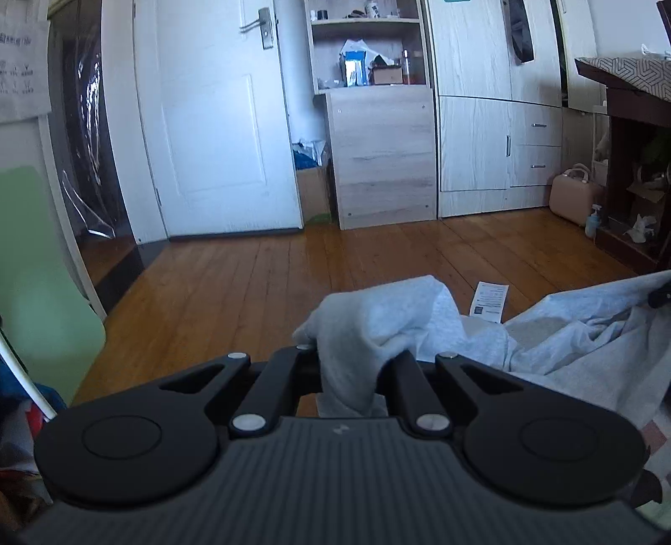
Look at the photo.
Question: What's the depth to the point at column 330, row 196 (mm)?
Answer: 1412 mm

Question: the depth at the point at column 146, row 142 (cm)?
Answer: 124.5 cm

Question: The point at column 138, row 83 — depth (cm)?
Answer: 110.8 cm

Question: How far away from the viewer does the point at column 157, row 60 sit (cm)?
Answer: 105.6 cm

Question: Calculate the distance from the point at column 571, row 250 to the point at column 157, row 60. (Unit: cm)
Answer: 203.4 cm

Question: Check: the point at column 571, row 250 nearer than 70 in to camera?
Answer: yes

